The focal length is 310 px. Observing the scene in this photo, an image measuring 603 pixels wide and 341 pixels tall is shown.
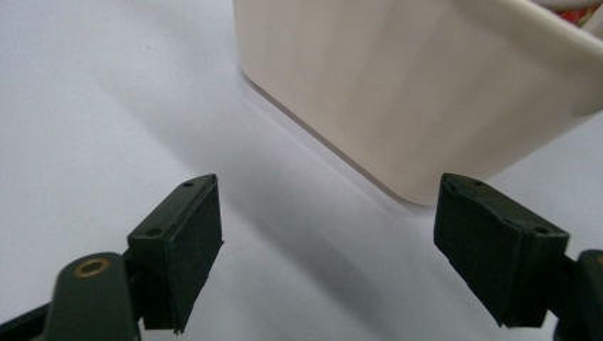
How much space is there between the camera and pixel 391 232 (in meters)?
0.137

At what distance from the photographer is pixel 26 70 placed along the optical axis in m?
0.136

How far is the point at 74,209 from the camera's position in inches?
4.41

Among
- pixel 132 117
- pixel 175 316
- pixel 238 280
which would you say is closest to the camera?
pixel 175 316

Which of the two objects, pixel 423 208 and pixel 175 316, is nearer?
pixel 175 316

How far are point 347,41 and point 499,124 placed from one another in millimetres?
53

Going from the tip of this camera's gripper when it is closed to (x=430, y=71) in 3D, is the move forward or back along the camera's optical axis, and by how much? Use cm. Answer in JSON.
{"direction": "back", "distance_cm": 2.3}

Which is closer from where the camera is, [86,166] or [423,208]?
[86,166]

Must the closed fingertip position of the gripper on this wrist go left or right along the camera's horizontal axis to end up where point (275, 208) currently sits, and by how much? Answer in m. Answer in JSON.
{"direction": "left", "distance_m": 0.020}

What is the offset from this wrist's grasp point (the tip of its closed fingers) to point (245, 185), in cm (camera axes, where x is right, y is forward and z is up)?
(-3.3, 1.9, 0.0)

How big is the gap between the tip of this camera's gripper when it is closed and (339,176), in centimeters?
3.4

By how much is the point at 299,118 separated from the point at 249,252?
0.235ft

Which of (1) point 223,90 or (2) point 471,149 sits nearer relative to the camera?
(2) point 471,149

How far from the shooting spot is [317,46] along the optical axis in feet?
0.366

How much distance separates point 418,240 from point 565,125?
72mm

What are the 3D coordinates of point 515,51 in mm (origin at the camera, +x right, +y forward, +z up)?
(51, 72, 28)

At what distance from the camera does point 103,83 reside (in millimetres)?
142

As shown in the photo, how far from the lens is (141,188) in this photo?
4.79 inches

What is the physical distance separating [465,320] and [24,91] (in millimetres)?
207

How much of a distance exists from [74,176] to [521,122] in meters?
0.152

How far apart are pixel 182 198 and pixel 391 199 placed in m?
0.100

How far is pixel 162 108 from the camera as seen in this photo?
0.142m

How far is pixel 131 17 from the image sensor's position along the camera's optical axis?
0.547 ft

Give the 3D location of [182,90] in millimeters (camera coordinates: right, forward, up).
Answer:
(-57, 150, 39)

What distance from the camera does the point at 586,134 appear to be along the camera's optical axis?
0.684 ft

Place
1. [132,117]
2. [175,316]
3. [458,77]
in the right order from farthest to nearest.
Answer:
[132,117], [458,77], [175,316]

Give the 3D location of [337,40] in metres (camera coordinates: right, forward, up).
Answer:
(0.012, 0.104, 0.044)
